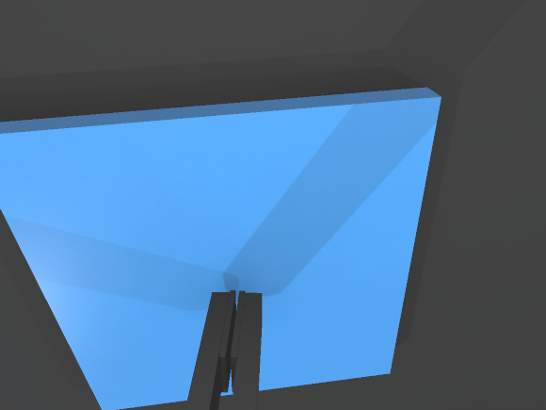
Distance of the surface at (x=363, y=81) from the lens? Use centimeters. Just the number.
9.3
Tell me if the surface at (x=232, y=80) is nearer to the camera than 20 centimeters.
Yes
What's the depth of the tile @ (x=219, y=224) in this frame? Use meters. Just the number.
0.101
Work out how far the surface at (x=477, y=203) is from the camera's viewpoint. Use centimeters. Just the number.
11.6
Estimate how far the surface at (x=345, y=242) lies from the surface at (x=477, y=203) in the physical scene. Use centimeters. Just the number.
4.2
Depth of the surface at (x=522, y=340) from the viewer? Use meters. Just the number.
0.156
